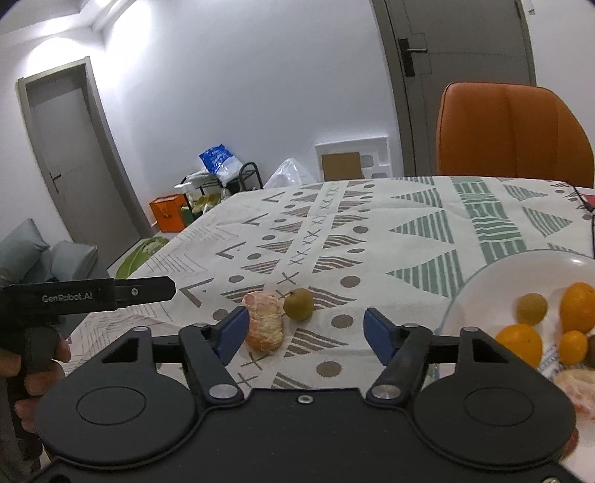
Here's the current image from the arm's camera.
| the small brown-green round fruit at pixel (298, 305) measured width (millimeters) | 28 |
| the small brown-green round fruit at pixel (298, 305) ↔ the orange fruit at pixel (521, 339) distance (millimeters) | 177 |
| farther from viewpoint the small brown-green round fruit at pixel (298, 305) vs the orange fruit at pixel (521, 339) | small brown-green round fruit |
